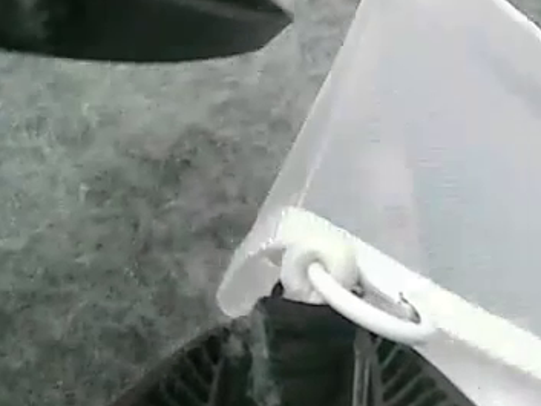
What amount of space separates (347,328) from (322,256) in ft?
0.045

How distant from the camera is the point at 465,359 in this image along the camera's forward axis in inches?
6.04

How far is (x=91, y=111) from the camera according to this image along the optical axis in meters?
0.279

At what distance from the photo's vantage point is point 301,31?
32.8cm

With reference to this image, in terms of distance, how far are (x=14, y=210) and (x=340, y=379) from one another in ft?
0.555

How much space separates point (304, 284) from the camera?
0.124 metres

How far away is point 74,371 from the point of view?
233mm

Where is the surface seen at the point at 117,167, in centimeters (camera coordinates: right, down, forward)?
(-5.8, -1.3, 27.1)

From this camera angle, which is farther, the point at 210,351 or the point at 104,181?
the point at 104,181

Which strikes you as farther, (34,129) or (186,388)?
(34,129)

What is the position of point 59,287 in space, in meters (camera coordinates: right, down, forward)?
(-0.072, 0.029, 0.246)

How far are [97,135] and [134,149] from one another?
1.4 centimetres

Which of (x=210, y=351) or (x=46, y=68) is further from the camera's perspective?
(x=46, y=68)

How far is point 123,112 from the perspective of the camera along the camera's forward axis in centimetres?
28.2

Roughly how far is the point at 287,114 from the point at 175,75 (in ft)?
0.161

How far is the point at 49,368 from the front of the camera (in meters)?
0.232

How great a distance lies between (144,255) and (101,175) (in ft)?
0.117

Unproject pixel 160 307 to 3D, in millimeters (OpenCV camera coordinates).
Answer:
(-39, 37, 248)

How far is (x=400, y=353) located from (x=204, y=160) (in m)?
0.176

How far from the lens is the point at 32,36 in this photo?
0.109 metres

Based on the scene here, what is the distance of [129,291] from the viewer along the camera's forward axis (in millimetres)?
250
